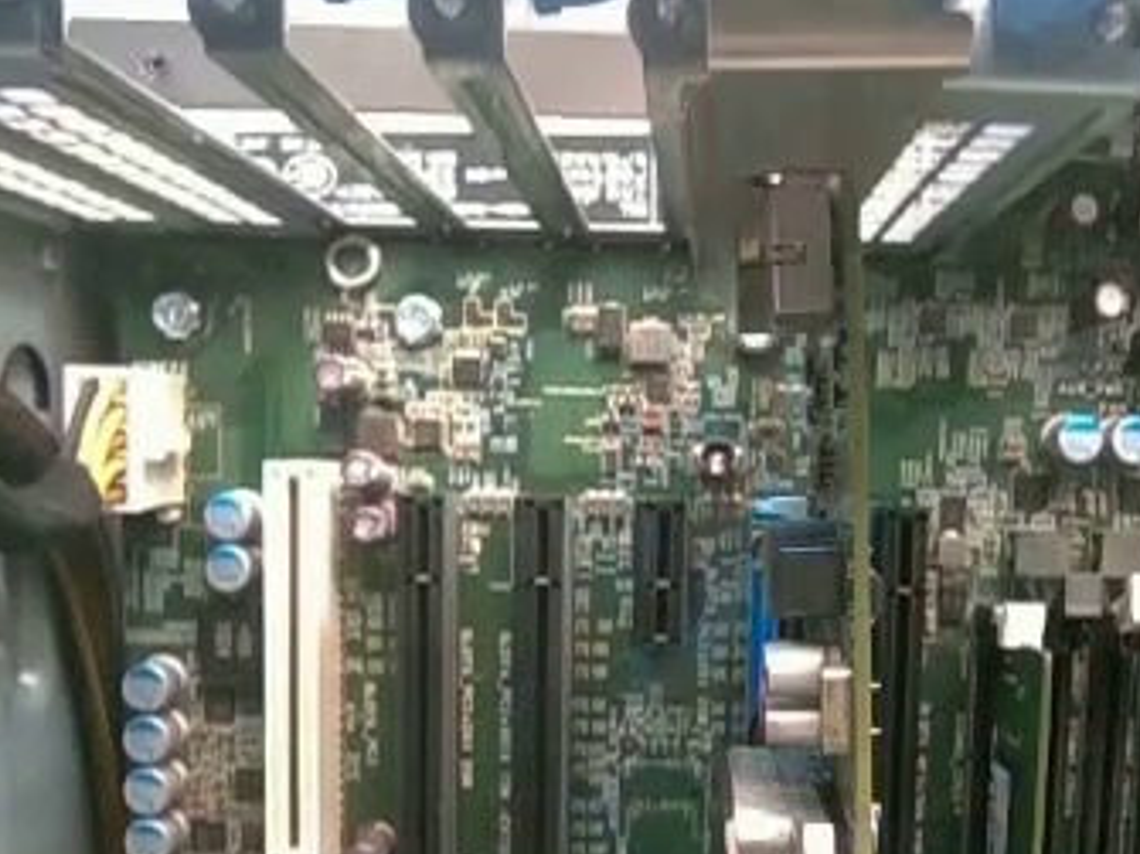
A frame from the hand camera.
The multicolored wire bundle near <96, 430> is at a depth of 20.6 cm.
